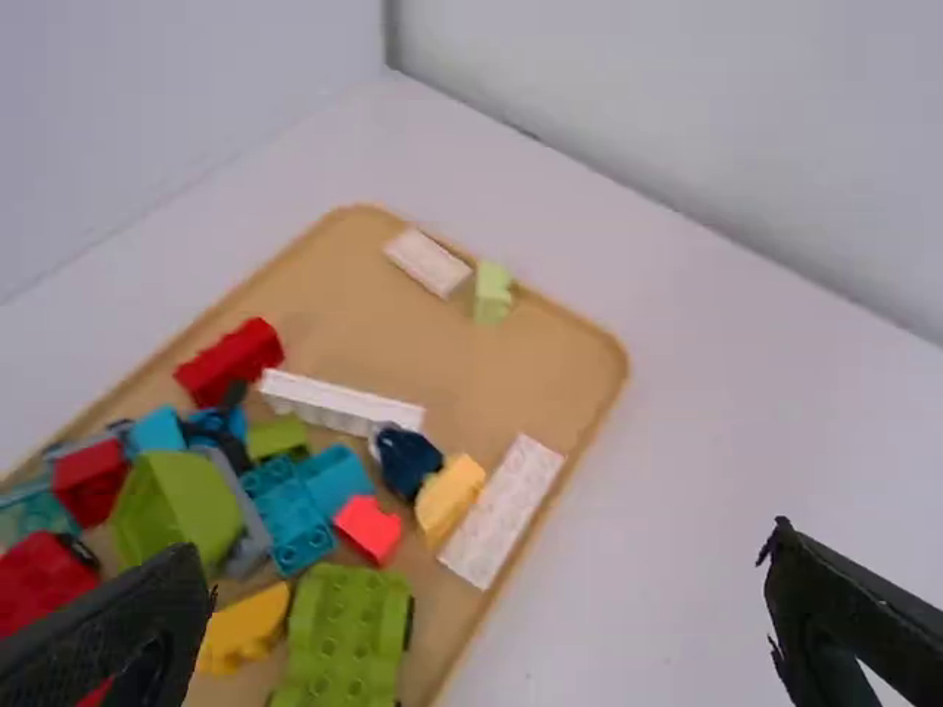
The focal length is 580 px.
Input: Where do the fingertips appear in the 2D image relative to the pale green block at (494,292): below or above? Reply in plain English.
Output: The fingertips appear below the pale green block at (494,292) in the 2D image.
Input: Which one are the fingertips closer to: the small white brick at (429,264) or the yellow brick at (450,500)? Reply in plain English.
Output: It's the yellow brick that's closer.
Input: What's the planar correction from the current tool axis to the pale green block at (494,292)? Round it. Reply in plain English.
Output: To center the pale green block at (494,292) on the tool axis, the gripper moves 1 cm right and 7 cm down.
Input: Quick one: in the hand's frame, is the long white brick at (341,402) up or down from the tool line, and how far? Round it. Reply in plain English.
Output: The gripper's vertical error to the long white brick at (341,402), expressed in its own frame, is 10 cm down.
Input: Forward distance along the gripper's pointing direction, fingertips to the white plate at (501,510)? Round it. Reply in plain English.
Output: About 20 cm, forward only.
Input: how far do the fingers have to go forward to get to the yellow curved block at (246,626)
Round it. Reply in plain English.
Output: Still 12 cm.
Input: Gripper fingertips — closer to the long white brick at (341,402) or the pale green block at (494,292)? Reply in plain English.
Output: closer: the long white brick
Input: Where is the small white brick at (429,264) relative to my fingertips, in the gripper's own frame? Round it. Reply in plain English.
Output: Move 4 cm left, 6 cm down and 36 cm forward.
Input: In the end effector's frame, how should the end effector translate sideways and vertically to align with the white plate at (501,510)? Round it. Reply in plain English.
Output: To center the white plate at (501,510) on the tool axis, the gripper moves 1 cm right and 16 cm down.
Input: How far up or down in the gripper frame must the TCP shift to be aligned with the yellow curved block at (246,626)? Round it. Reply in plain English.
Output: Shift 16 cm down.
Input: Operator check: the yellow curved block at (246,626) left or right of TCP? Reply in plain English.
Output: Left, that's it.
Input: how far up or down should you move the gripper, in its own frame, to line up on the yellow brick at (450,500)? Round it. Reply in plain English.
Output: The TCP, moving up or down in the gripper's own frame to center on the yellow brick at (450,500), needs to go 14 cm down.
